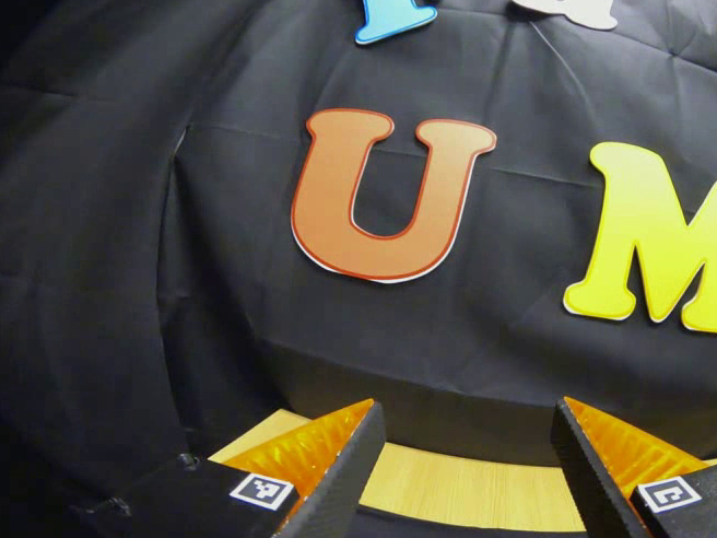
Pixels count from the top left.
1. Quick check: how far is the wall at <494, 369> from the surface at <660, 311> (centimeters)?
About 27.1 cm.
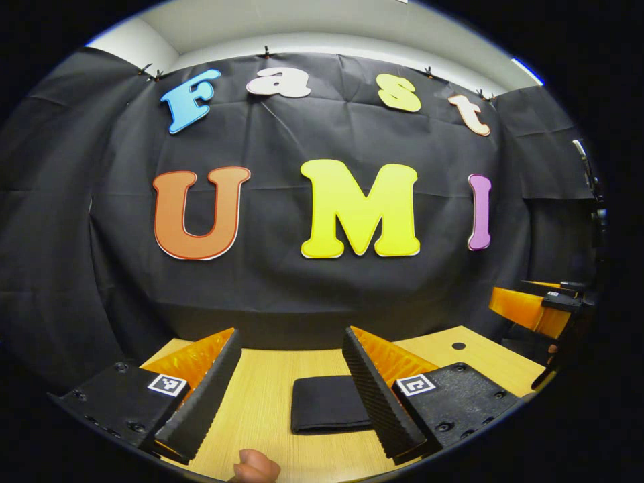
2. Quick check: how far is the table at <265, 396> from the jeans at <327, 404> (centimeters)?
About 14.1 cm.
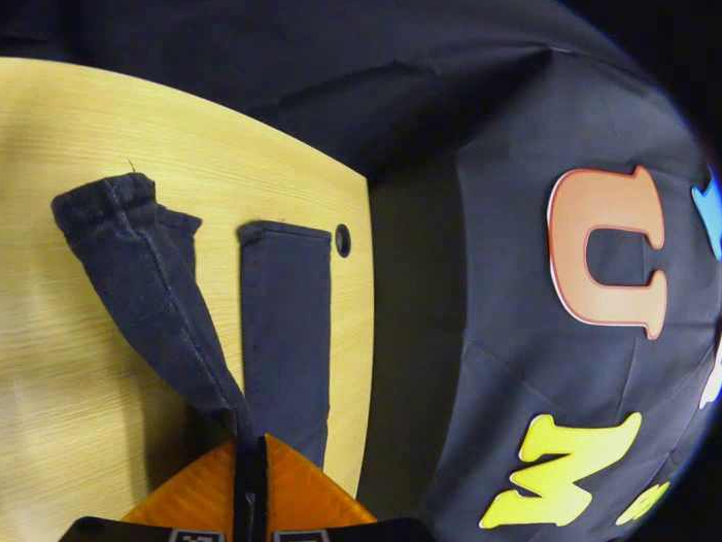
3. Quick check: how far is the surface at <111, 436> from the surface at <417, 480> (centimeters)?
About 62.1 cm.
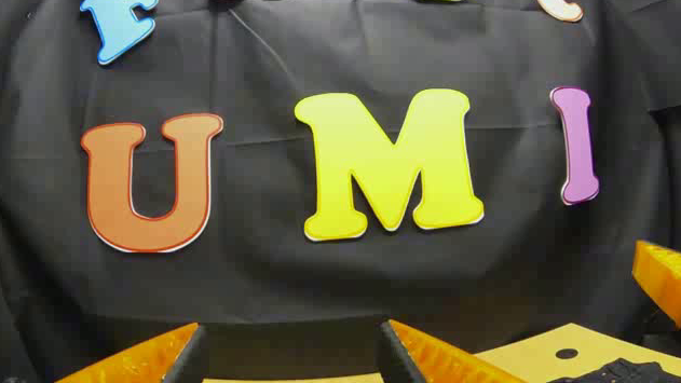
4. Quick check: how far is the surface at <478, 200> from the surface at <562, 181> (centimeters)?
About 22.1 cm.
